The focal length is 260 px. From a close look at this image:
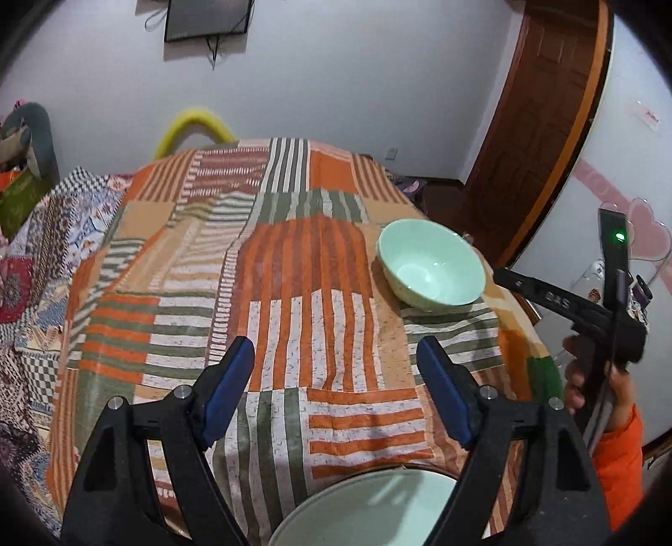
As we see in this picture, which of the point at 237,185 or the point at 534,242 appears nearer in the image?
the point at 237,185

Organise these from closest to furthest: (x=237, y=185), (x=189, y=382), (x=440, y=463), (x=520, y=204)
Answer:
(x=440, y=463) → (x=189, y=382) → (x=237, y=185) → (x=520, y=204)

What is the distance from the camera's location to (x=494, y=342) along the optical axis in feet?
0.88

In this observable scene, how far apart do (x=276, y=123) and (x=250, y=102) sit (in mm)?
200

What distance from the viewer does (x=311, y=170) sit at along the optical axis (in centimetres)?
57.3

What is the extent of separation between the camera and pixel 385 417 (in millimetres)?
206

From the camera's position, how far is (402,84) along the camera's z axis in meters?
1.26

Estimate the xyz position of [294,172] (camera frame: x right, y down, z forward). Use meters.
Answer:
(-0.097, -0.227, 0.556)

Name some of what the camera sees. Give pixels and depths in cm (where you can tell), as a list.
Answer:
- striped patchwork bedspread (294, 294): 28.3 cm
- wooden door (542, 109)
- mint green bowl (431, 263): 34.8 cm
- mint green plate (370, 508)

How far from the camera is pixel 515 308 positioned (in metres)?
0.34

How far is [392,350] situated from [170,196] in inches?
21.82

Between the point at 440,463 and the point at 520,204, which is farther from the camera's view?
the point at 520,204

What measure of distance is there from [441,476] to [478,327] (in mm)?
181

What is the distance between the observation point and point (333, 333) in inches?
9.61

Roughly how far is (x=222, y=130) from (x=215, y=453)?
1394 mm

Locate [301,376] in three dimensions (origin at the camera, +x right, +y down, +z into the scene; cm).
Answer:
(-3.0, 9.0, 20.7)

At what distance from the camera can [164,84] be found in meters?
0.78

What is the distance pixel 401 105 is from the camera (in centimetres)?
138.5
